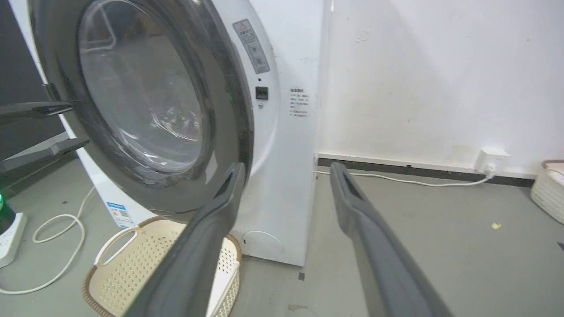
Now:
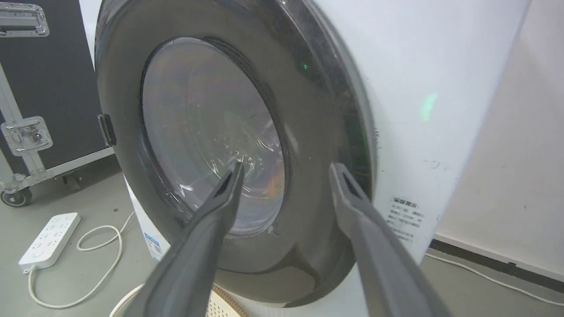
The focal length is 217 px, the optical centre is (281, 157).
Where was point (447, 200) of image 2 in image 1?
[316, 81]
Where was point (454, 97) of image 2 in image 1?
[304, 16]
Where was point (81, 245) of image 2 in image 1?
[37, 238]
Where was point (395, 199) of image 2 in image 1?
[291, 89]
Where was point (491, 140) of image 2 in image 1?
[379, 74]
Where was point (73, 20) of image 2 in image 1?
out of view
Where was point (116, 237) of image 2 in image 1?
[74, 222]
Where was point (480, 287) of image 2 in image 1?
[390, 186]
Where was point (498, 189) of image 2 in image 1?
[390, 111]
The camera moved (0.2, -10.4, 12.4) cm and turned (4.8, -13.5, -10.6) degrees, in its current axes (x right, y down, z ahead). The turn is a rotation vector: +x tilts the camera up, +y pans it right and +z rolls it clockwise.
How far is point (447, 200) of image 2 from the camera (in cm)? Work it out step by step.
Same point in image 1: (316, 81)
Lens distortion: small
Without the rotation = (316, 81) rotated by (-4.8, 13.5, 10.6) degrees = (383, 109)
Disparity in y = 109 - 200 = -91 px
Pixels from centre = 109 - 157 = -48 px
Depth = (focal length * move down - pixels from centre * move ahead) / disparity = (217 * (-10.4) - (-48) * 12.4) / (-91) = (-2256.8 - (-595.2)) / (-91) = -1661.6 / (-91) = 18.3 cm
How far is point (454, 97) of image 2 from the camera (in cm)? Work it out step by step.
Same point in image 1: (304, 16)
Lens distortion: small
Without the rotation = (304, 16) rotated by (-4.8, 13.5, 10.6) degrees = (380, 44)
Disparity in x = 380 - 454 = -74 px
Pixels from centre = 380 - 281 = 99 px
Depth = (focal length * move right - pixels from centre * move ahead) / disparity = (217 * 0.2 - 99 * 12.4) / (-74) = (43.4 - 1227.6) / (-74) = -1184.2 / (-74) = 16.0 cm
